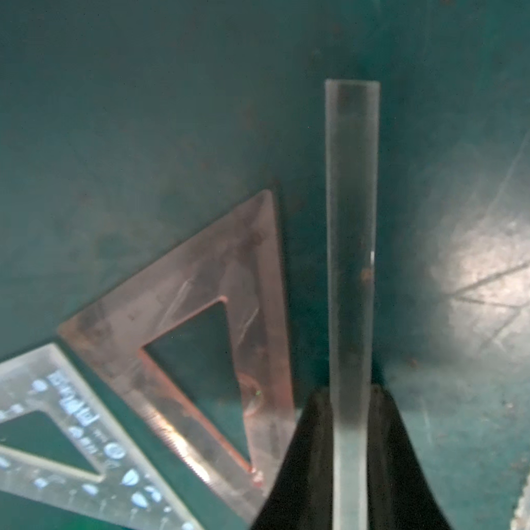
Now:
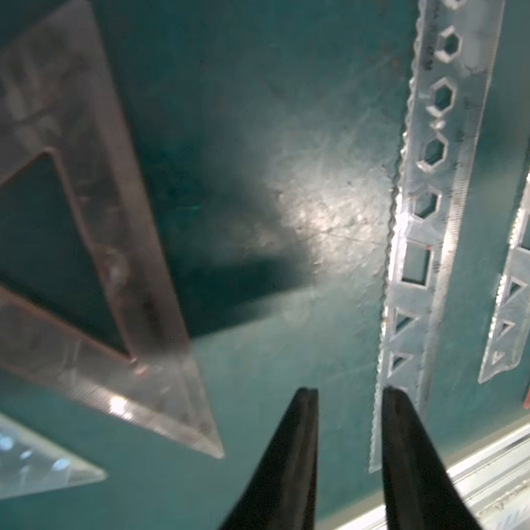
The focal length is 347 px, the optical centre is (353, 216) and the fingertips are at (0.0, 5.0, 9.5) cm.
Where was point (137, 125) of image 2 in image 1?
[292, 283]
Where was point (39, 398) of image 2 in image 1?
[185, 472]
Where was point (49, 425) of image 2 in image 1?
[186, 494]
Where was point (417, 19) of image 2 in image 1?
out of view
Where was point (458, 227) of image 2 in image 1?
out of view
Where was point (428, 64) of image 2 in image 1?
out of view
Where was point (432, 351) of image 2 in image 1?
out of view
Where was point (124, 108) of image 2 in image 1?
[284, 270]
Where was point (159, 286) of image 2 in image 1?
[283, 416]
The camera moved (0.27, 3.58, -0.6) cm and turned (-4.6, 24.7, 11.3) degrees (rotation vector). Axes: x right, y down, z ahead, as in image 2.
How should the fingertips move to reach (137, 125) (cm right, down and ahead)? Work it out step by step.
In image 1: (292, 283)
Lens distortion: small
With the camera's turn undone = (292, 283) rotated by (4.6, -24.7, -11.3) degrees = (132, 293)
Shift in y = 293 − 125 = 168 px
Pixels from centre = 293 − 216 = 77 px
Depth = (focal length × move down − pixels from centre × move ahead) ÷ shift = (347 × 3.58 − 77 × (-0.6)) ÷ 168 = (1242.26 − (-46.2)) ÷ 168 = 1288.46 ÷ 168 = 7.7 cm
Right of the camera = (x − centre x) × depth ÷ focal length = (137 − 353) × 7.7 ÷ 347 = -4.8 cm
Down from the camera = (y − centre y) × depth ÷ focal length = (125 − 216) × 7.7 ÷ 347 = -2.0 cm
From the fingertips = (right, down, depth) − fingertips = (-4.8, -2.0, 7.7) − (0.0, 5.0, 9.5) = (-4.8, -7.0, -1.8) cm
Would the fingertips close on that exact spot? no
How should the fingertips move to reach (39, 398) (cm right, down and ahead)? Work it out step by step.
In image 1: (185, 472)
Lens distortion: small
With the camera's turn undone = (185, 472) rotated by (4.6, -24.7, -11.3) degrees = (37, 558)
Shift in y = 558 − 398 = 160 px
Pixels from centre = 558 − 216 = 342 px
Depth = (focal length × move down − pixels from centre × move ahead) ÷ shift = (347 × 3.58 − 342 × (-0.6)) ÷ 160 = (1242.26 − (-205.2)) ÷ 160 = 1447.46 ÷ 160 = 9.0 cm
Right of the camera ≈ -8.2 cm
Down from the camera ≈ 4.5 cm
From the fingertips = (right, down, depth) − fingertips = (-8.2, 4.5, 9.0) − (0.0, 5.0, 9.5) = (-8.2, -0.5, -0.5) cm
Would the fingertips close on that exact spot? no
